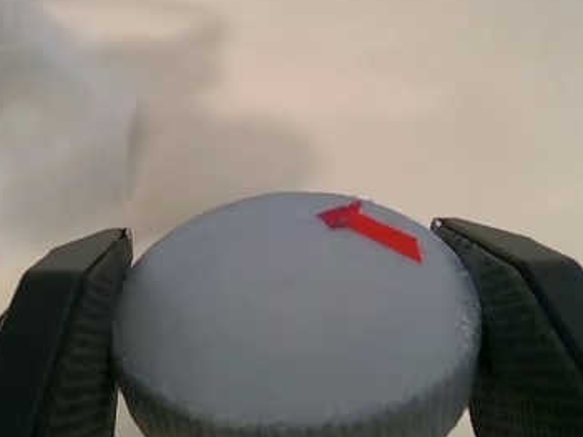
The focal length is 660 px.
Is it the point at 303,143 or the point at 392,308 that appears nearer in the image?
the point at 392,308

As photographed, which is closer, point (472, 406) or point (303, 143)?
point (472, 406)

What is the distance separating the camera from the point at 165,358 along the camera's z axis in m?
0.08

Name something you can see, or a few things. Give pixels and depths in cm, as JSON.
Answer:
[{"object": "round grey lid", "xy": [294, 336], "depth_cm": 7.8}]

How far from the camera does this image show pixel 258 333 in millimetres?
79

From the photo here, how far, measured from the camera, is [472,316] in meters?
0.08

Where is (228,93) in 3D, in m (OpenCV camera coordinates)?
(-0.032, -0.063, 0.327)

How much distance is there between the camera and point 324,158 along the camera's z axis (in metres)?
0.30

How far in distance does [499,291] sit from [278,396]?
30 mm

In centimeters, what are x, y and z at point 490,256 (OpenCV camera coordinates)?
(2.5, 0.5, 8.5)

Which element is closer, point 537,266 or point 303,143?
point 537,266

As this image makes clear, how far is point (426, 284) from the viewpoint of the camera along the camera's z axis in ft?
0.28

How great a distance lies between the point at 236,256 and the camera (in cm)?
9.1

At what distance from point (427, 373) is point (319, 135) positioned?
0.24 meters

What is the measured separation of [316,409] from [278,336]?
11mm

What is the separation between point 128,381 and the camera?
77mm

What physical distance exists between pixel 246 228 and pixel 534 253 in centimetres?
3.9

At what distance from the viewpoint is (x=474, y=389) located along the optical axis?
0.290 ft
